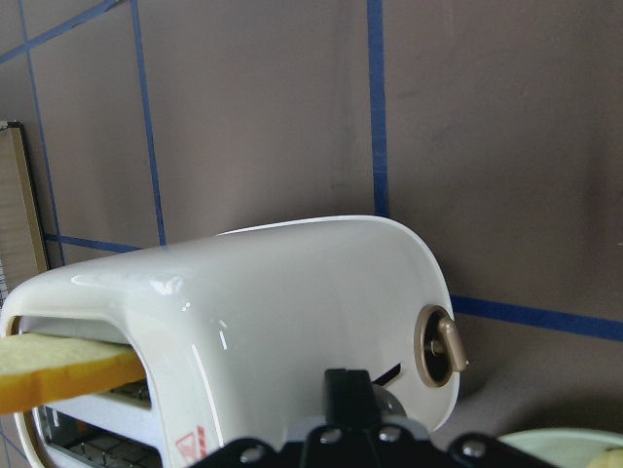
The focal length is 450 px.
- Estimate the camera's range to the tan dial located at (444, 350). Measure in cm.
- 21.9 cm
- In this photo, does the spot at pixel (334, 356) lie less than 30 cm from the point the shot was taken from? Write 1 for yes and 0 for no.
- 1
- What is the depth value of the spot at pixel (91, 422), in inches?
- 8.2 in
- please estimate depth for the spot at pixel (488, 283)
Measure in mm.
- 248 mm
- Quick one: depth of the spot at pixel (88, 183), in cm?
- 51.4 cm
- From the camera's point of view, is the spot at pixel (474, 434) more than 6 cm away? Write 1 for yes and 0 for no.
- 1
